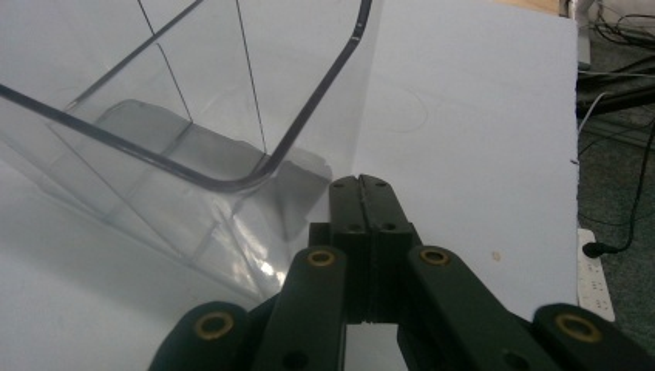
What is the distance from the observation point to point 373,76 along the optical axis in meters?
0.19

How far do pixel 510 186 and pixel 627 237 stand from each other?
1002 millimetres

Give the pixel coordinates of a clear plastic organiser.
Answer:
[186, 130]

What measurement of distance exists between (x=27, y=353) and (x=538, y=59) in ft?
0.92

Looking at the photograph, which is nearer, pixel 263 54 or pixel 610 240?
pixel 263 54

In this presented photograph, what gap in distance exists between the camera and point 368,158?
6.31 inches

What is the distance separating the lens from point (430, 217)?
145 millimetres

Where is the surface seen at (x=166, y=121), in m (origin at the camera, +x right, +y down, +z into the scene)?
(-0.085, -0.034, 0.177)

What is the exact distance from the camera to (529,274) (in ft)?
0.44

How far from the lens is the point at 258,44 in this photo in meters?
0.21

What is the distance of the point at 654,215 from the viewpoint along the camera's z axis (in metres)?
0.90

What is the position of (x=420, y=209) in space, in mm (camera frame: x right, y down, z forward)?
(41, 11, 147)

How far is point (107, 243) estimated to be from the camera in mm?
134

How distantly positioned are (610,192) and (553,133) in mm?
1025

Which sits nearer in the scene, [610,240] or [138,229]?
[138,229]

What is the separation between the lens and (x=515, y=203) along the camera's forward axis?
0.15 meters

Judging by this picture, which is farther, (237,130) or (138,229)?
(237,130)

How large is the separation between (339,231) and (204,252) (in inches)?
2.83
